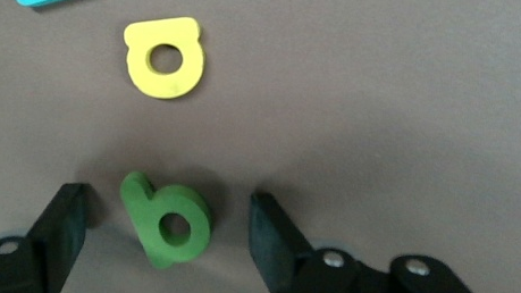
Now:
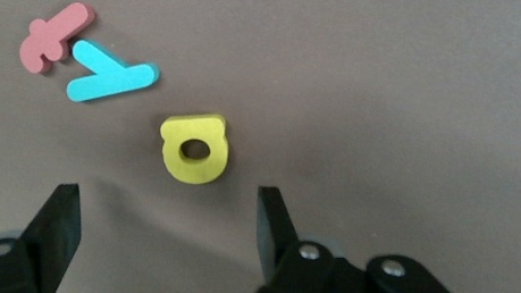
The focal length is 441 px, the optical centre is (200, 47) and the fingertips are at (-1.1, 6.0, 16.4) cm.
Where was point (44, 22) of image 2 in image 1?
out of view
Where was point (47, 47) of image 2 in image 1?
out of view
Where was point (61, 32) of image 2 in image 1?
out of view
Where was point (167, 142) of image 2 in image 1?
[132, 49]
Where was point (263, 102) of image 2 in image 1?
[244, 2]
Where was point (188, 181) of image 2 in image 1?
[158, 95]
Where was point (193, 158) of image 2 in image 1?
[163, 70]
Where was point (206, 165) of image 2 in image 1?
[177, 75]
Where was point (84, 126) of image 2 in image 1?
[36, 40]
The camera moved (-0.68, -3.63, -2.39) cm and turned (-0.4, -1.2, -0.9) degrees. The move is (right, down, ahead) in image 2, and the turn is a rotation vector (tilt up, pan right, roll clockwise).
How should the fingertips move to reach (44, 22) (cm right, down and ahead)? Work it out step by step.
Same point in image 1: out of view, so can't triangulate
Depth ≈ 16.6 cm
Right of the camera = (x - centre x) · depth / focal length = (44 - 200) · 16.6 / 441 = -5.9 cm
Down from the camera = (y - centre y) · depth / focal length = (22 - 47) · 16.6 / 441 = -0.9 cm
From the fingertips = (right, down, depth) - fingertips = (-5.9, -0.9, 16.6) - (-1.1, 6.0, 16.4) = (-4.8, -6.9, 0.2) cm
Is that point where the fingertips would close? no
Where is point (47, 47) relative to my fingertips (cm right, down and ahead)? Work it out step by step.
Same point in image 1: out of view, so can't triangulate
Depth ≈ 16.7 cm
Right of the camera = (x - centre x) · depth / focal length = (47 - 200) · 16.7 / 441 = -5.8 cm
Down from the camera = (y - centre y) · depth / focal length = (47 - 47) · 16.7 / 441 = 0.0 cm
From the fingertips = (right, down, depth) - fingertips = (-5.8, 0.0, 16.7) - (-1.1, 6.0, 16.4) = (-4.7, -6.0, 0.3) cm
Is that point where the fingertips would close? no
